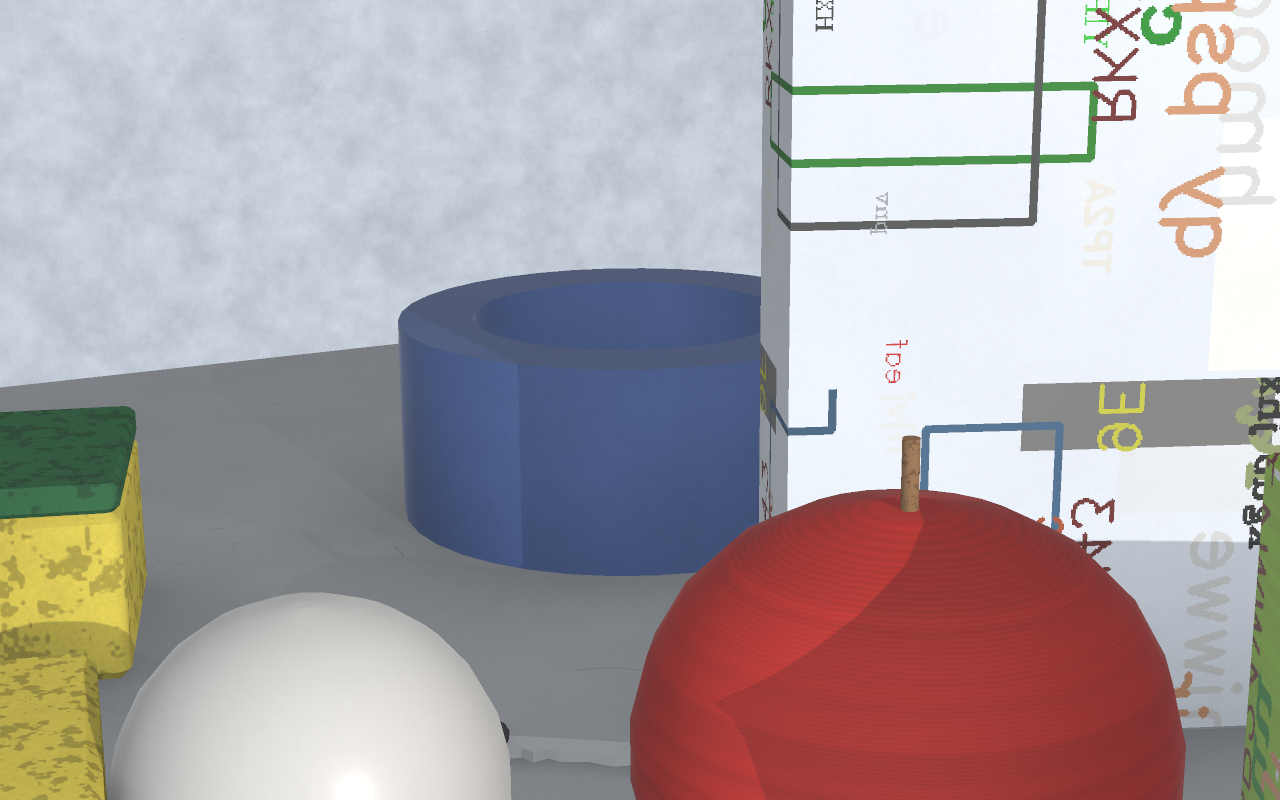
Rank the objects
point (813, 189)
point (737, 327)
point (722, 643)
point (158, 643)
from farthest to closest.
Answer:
point (737, 327), point (158, 643), point (813, 189), point (722, 643)

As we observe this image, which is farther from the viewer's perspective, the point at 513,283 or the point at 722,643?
the point at 513,283

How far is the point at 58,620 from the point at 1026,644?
217mm

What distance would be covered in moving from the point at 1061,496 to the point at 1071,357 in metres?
0.026

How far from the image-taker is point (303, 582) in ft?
1.538

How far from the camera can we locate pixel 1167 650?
0.383 metres

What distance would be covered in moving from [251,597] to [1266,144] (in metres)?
0.235

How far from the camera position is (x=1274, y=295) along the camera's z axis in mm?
367

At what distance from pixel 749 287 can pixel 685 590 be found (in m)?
0.255

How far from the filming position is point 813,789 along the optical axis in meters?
0.262

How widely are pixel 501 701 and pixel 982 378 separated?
113 millimetres

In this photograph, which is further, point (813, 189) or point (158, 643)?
point (158, 643)

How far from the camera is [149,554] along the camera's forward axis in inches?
19.21

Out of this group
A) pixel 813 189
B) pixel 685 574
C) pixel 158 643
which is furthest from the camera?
pixel 685 574

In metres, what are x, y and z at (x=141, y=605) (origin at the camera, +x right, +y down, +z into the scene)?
(-0.107, 0.044, 0.448)

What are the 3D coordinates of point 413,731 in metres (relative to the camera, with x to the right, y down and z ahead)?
(-0.030, 0.044, 0.280)

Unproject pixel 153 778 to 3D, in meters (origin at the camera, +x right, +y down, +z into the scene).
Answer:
(-0.065, 0.050, 0.279)

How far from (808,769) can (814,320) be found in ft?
0.383

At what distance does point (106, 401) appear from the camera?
62.2cm

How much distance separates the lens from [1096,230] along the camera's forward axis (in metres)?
0.361

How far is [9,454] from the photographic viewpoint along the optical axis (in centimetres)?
42.4

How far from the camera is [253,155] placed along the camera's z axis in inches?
114.31
